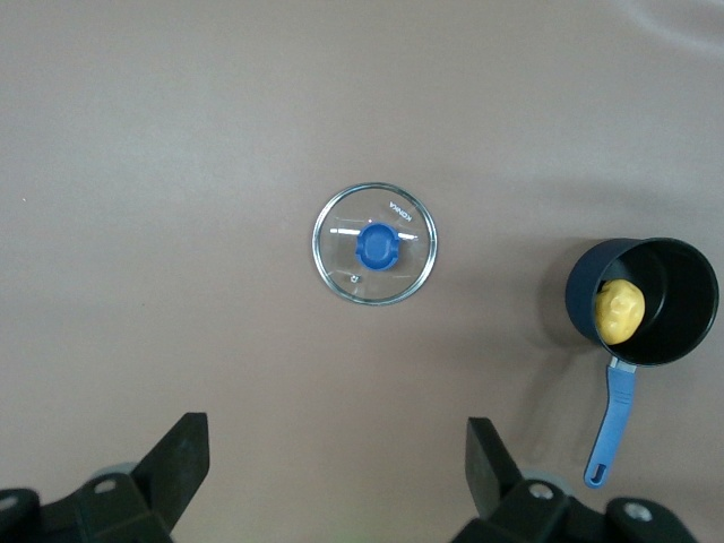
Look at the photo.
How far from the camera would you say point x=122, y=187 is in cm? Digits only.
59.2
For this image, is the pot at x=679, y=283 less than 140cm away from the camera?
Yes.
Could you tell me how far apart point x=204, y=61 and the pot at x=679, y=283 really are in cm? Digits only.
71.3
